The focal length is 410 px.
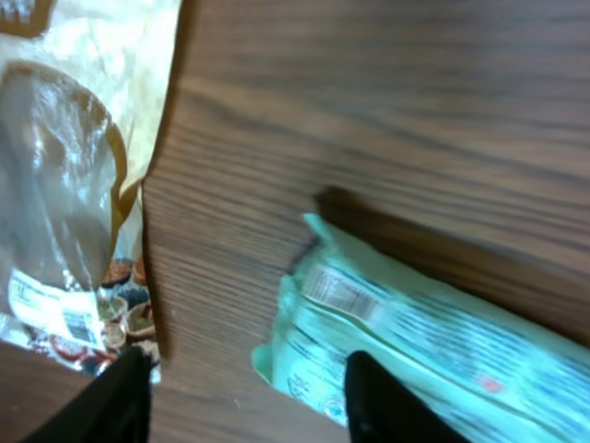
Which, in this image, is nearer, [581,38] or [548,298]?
[581,38]

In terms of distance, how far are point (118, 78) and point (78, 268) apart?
0.085m

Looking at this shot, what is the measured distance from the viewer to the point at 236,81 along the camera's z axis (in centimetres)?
16.0

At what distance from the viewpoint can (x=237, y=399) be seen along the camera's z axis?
0.219 m

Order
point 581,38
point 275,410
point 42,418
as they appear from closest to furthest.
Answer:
point 581,38, point 275,410, point 42,418

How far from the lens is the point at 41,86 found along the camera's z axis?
5.85 inches

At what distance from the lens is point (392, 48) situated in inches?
5.58

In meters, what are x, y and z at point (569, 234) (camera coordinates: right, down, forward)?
(0.093, 0.004, 0.147)

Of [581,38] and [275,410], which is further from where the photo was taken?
[275,410]

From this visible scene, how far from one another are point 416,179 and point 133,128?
11.1 cm

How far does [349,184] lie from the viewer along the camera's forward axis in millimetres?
162

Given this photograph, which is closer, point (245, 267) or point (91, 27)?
point (91, 27)

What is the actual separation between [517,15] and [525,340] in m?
0.103

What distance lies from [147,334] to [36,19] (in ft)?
0.483

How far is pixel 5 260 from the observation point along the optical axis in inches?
7.36

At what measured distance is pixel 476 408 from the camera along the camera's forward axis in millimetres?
153

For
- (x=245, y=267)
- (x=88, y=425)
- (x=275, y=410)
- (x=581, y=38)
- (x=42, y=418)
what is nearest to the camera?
(x=88, y=425)

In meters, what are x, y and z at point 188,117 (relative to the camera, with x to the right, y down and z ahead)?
(-0.045, -0.044, 0.171)

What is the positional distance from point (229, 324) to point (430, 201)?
112 mm

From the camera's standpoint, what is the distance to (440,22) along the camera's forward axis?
136 mm

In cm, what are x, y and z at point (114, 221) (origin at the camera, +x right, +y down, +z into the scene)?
(-8.2, 0.0, 18.0)

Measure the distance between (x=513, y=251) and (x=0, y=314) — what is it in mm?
246

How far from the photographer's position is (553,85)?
0.134 m
